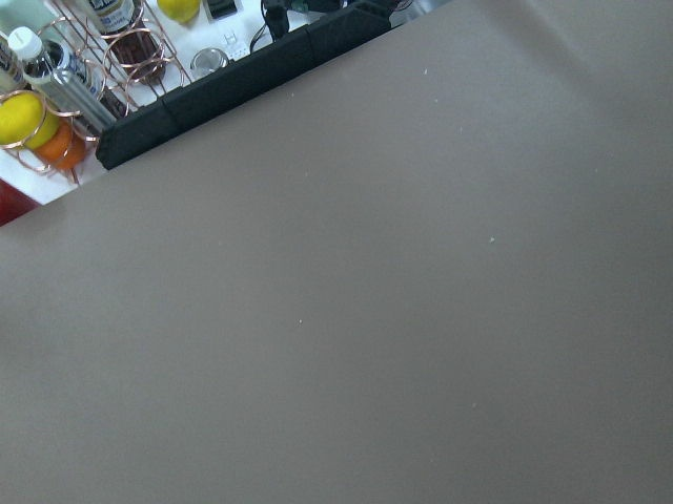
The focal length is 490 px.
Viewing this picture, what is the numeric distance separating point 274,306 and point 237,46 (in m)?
0.36

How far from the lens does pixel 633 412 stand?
43.1 centimetres

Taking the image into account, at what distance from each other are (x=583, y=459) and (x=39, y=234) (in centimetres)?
60.7

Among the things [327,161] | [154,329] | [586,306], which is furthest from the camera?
[327,161]

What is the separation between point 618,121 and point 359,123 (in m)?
0.28

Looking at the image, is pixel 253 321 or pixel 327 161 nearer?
pixel 253 321

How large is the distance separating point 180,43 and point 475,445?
600 mm

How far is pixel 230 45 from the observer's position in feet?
2.10

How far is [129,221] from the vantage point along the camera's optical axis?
0.55 m

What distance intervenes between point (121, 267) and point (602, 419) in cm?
50.0

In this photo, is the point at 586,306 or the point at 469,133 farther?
the point at 469,133

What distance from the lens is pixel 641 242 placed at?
18.76 inches

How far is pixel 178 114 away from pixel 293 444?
0.38 metres

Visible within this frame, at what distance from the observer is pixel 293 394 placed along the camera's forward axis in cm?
47.1

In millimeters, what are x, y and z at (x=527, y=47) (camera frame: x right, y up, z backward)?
(218, 238, -559)

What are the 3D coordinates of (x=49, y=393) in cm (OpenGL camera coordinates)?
(-29.5, -14.3, -50.2)

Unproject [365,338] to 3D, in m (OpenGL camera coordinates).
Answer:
(0.028, -0.082, -0.480)

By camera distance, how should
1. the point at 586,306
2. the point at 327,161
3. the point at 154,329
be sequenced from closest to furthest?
the point at 586,306 → the point at 154,329 → the point at 327,161

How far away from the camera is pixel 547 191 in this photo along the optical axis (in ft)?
1.65

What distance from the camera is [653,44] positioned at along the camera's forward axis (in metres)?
0.54

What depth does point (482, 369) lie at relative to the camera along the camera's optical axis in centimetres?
45.8

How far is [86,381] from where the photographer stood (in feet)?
1.64
